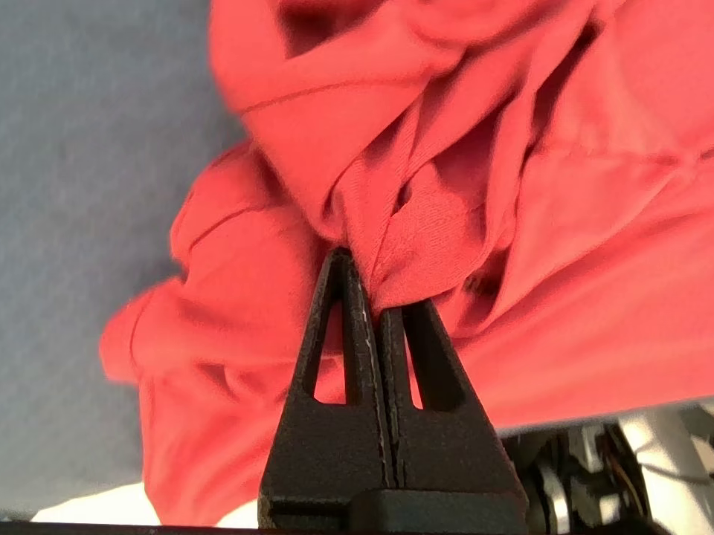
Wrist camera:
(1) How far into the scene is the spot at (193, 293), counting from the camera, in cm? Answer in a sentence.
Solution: It's roughly 16.2cm from the lens.
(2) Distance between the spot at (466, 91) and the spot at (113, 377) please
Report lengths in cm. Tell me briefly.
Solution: Roughly 16.2cm in a straight line.
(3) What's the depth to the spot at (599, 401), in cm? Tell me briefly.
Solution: 20.2cm, roughly.
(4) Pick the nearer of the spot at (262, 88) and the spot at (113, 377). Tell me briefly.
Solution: The spot at (262, 88), I think.
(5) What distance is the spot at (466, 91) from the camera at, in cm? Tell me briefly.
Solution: Depth: 14.8cm.
